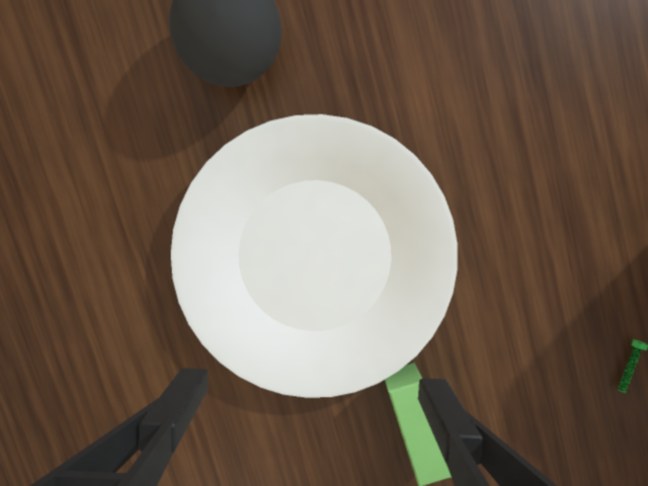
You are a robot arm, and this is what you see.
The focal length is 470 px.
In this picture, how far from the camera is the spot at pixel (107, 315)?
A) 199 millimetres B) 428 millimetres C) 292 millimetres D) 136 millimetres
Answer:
C
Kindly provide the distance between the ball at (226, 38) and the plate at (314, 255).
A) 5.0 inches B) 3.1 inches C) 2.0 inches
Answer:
A
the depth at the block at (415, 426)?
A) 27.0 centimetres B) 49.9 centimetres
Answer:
A
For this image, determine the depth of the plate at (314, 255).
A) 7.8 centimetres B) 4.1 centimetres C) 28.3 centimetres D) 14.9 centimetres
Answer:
C
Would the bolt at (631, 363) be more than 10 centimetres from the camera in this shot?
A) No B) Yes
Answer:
B
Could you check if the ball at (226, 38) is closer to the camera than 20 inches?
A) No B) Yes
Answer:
B
